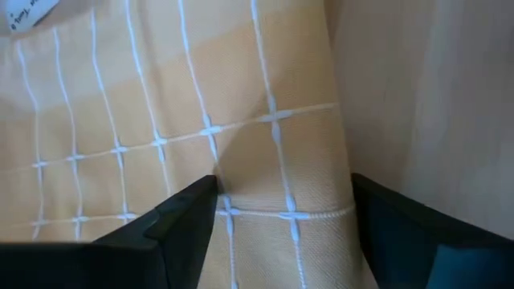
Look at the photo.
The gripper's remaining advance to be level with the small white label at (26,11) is 0.093 m.
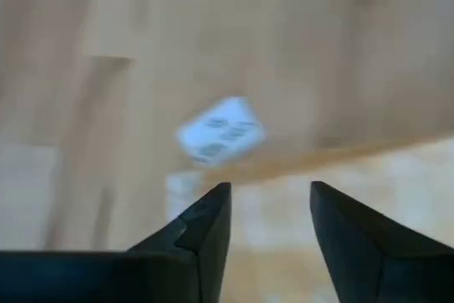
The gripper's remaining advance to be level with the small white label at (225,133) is 0.085 m.
